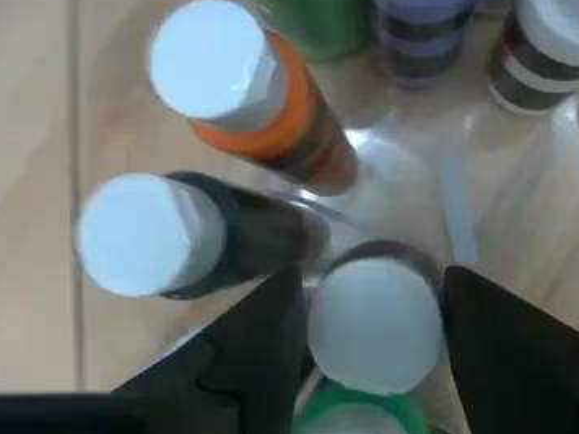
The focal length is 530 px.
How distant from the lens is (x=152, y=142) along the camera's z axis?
22.9 cm

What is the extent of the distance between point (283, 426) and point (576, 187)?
16.0 cm

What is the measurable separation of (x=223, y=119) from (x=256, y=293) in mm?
44

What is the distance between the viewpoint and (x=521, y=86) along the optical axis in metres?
0.16

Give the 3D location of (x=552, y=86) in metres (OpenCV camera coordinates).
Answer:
(0.077, -0.038, 0.146)

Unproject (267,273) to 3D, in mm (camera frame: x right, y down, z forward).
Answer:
(-7, 18, 174)

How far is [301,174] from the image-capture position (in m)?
0.17

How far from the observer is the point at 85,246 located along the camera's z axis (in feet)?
0.39

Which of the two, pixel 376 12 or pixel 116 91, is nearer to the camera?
pixel 376 12

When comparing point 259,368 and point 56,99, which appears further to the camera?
point 56,99

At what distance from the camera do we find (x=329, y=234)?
0.21m

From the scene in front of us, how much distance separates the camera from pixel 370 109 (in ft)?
0.69

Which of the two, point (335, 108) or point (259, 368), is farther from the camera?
point (335, 108)

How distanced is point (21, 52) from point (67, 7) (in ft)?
0.10

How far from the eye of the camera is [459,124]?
20.1 cm

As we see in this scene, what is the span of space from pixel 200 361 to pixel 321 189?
0.442 feet

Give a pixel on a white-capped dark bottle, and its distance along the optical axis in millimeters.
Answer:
(371, 324), 104 millimeters

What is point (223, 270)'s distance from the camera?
13.7cm
